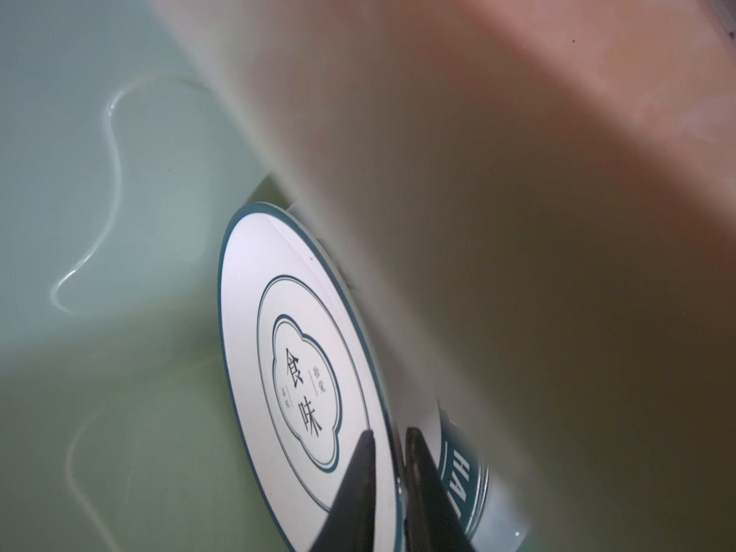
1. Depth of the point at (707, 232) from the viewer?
0.144 metres.
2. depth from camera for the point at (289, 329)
0.154 metres.
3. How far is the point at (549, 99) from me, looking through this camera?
0.174 metres.
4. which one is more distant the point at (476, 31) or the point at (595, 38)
The point at (476, 31).
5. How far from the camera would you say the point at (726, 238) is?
0.140 metres.
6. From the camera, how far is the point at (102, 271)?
0.169 metres.
